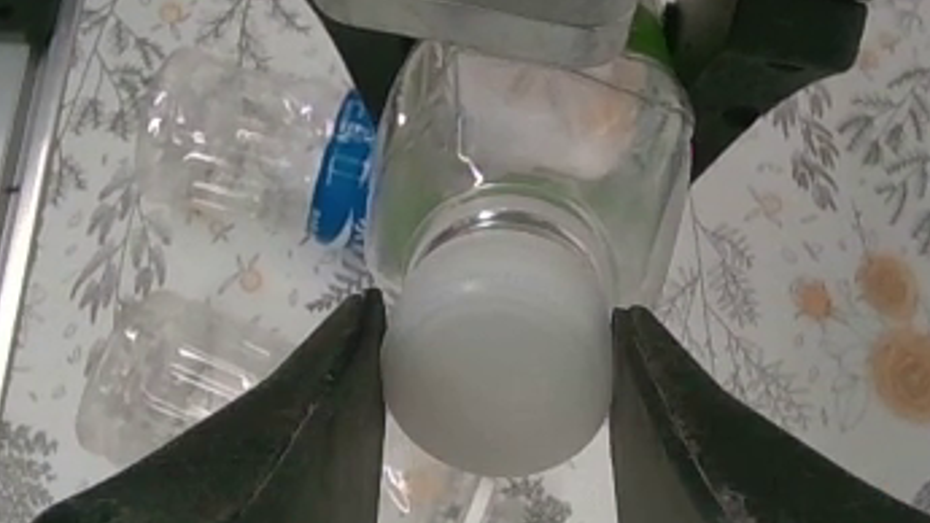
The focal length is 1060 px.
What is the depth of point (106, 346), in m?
0.424
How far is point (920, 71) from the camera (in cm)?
53.6
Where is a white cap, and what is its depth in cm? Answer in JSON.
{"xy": [497, 357], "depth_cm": 13.6}
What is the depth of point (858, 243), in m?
0.491
